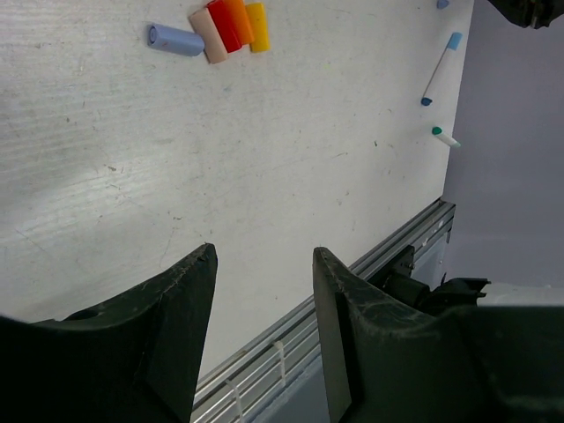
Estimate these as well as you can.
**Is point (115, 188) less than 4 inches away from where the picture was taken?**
Nope

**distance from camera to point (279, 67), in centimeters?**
About 27.3 centimeters

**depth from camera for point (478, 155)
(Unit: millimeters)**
About 643 millimeters

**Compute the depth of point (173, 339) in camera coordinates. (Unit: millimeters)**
About 93 millimeters

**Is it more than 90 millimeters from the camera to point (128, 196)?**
Yep

